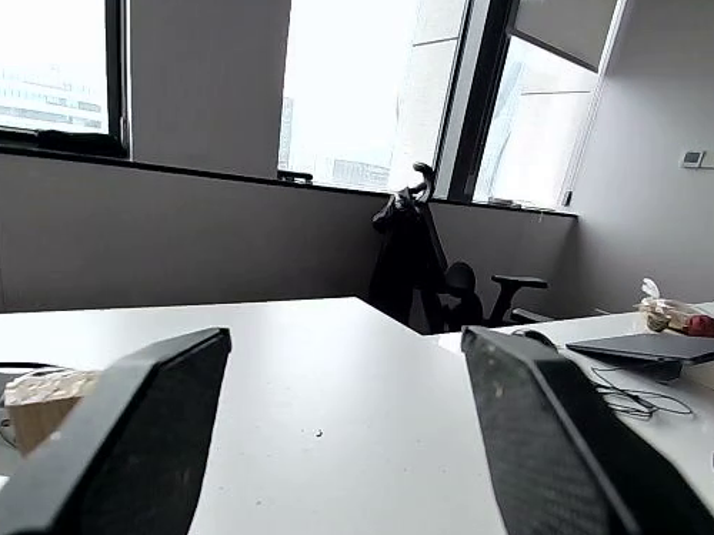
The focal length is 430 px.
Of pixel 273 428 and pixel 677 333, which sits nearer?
pixel 273 428

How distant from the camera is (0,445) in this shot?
0.647 feet

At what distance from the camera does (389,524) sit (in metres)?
0.36

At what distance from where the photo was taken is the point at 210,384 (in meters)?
0.09

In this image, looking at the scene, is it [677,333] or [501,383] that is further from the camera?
[677,333]

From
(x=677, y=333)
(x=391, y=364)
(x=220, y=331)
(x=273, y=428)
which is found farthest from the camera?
(x=677, y=333)

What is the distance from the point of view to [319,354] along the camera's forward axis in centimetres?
67.3

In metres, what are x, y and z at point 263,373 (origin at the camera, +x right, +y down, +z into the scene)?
(-0.131, 0.149, 0.596)

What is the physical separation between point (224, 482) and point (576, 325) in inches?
33.31

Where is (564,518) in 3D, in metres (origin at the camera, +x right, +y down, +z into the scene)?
(0.029, 0.035, 0.057)

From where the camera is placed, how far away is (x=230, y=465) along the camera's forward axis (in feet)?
1.35

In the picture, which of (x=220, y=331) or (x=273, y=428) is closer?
(x=220, y=331)

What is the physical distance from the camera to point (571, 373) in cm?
6.8

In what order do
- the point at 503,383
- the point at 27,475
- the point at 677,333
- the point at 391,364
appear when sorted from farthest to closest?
the point at 677,333
the point at 391,364
the point at 503,383
the point at 27,475

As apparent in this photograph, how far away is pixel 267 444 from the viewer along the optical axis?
1.479 ft

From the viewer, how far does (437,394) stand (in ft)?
1.96

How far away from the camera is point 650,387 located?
705mm

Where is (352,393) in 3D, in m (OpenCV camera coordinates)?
(-0.007, 0.171, 0.575)

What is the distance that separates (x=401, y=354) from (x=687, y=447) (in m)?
0.41

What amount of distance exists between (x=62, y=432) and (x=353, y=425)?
1.552ft

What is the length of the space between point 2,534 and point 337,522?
0.37 m

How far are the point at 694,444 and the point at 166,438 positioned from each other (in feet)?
2.33

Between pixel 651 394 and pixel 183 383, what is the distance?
811mm
